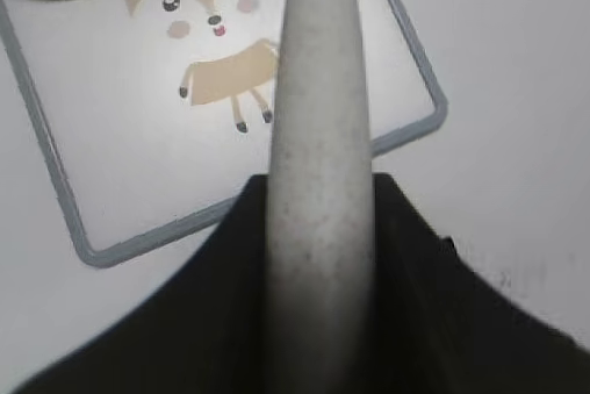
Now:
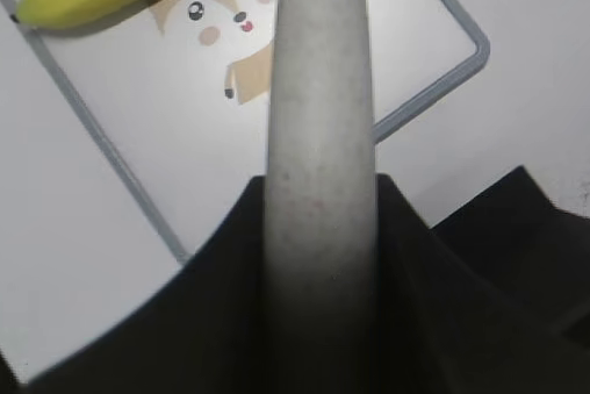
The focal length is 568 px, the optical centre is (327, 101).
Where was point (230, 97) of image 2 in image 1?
[183, 96]
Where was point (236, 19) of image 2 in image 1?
[210, 21]
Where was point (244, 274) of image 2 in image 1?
on the gripper
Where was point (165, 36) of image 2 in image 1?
[133, 20]
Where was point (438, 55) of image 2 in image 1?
[398, 103]
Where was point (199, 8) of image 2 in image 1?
[174, 0]
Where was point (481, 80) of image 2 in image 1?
[432, 136]
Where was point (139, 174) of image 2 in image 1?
[70, 154]
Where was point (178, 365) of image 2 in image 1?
on the gripper
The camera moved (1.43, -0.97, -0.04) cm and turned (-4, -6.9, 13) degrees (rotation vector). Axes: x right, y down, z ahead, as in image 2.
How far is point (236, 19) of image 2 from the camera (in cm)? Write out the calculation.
In image 1: (210, 21)
Lens distortion: small
Corrected for the turn = (210, 21) rotated by (4, 6.9, -13) degrees = (259, 3)
Parallax in x = 259 - 236 = 23 px
Pixels from centre = 259 - 327 = -68 px
Depth = (focal length * move right - pixels from centre * move ahead) / parallax = (568 * 1.43 - (-68) * (-0.04)) / 23 = (812.24 - 2.72) / 23 = 809.52 / 23 = 35.2 cm
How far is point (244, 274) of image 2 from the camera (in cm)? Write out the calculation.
In image 1: it moves with the camera, so can't triangulate
Estimated depth ≈ 8.1 cm
